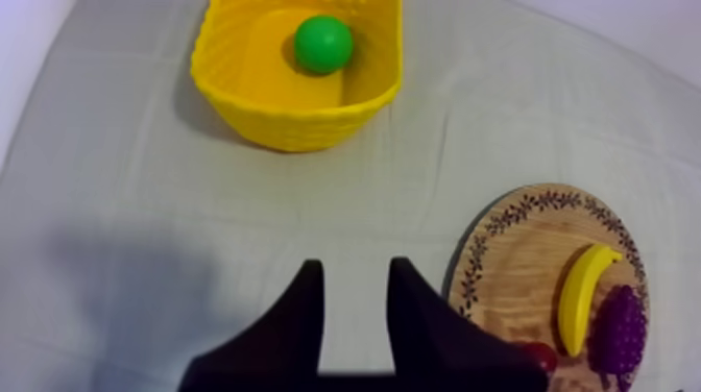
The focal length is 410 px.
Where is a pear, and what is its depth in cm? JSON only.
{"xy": [322, 44], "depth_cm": 41.5}
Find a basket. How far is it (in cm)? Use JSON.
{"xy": [283, 119], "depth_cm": 34.1}
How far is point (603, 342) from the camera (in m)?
0.416
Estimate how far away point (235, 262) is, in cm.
40.7
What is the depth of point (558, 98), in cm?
54.1
